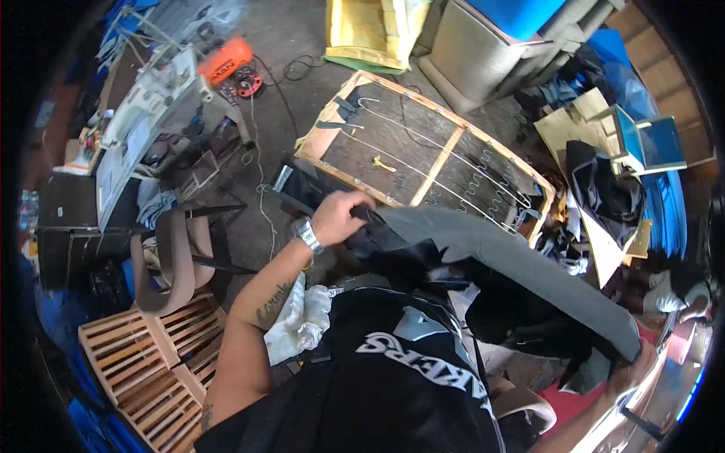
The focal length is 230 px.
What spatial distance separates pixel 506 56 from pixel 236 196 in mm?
1789

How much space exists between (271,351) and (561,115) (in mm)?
1892

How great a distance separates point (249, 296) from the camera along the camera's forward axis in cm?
32.2

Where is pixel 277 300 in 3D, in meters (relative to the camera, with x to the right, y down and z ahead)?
(-0.153, 0.107, 0.345)

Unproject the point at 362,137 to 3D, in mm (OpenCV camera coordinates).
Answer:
(-61, -590, 1316)

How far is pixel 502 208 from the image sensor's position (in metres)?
1.297

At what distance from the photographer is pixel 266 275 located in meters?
0.344

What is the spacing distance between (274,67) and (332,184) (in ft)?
4.274

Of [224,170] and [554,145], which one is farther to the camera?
[224,170]

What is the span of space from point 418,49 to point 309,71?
0.802 meters

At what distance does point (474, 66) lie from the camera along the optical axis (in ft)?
2.833

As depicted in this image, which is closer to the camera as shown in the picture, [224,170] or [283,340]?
[283,340]

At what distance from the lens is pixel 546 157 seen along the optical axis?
1.150 m

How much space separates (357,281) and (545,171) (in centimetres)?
140.9

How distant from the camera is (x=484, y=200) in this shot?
1.289 m

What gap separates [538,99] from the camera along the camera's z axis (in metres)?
1.244

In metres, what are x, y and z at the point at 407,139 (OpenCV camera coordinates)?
(0.212, -0.580, 1.313)

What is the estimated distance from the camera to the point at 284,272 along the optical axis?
353mm

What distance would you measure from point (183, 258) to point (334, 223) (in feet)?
2.748

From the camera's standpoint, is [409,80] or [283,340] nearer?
[283,340]

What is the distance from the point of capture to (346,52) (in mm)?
1217
